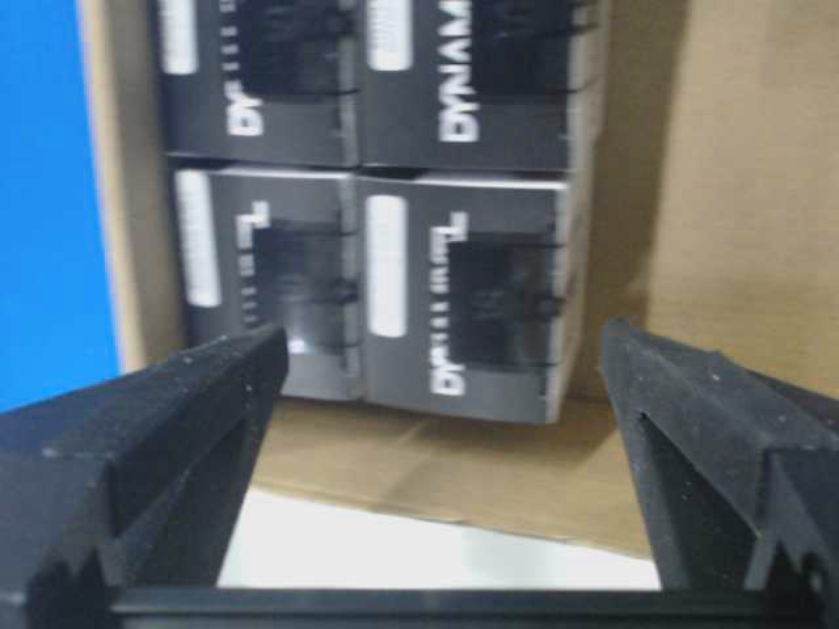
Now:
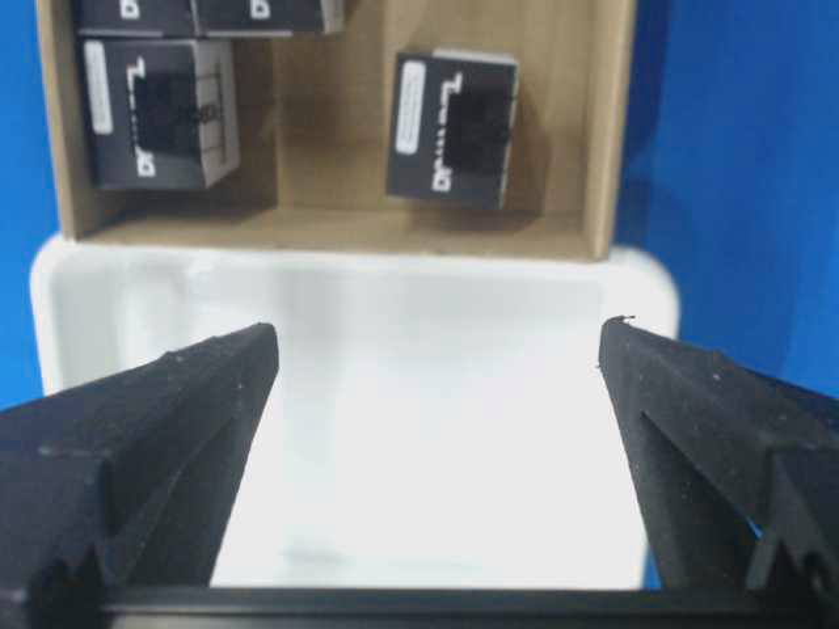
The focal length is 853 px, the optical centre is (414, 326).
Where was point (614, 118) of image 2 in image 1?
out of view
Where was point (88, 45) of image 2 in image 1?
[182, 177]
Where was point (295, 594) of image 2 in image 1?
on the gripper
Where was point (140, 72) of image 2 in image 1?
[262, 222]
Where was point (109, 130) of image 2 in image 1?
[212, 304]
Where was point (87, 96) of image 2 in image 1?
[184, 248]
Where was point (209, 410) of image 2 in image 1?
on the gripper
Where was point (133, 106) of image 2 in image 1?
[248, 272]
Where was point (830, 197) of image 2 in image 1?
out of view
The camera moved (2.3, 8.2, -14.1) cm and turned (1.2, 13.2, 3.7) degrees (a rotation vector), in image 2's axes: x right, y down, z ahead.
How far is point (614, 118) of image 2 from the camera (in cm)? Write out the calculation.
Same point in image 1: out of view, so can't triangulate
Depth ~ 31.2 cm
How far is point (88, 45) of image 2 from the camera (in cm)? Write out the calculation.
Same point in image 1: (182, 177)
Lens distortion: small
Without the rotation = (182, 177) rotated by (-1.2, -13.2, -3.7) degrees = (-56, 205)
Shift in y = 205 - 45 = 160 px
Pixels from centre = 205 - 326 = -121 px
Depth = (focal length * move down - pixels from centre * move ahead) / shift = (853 * 8.2 - (-121) * (-14.1)) / 160 = (6994.6 - 1706.1) / 160 = 5288.5 / 160 = 33.1 cm
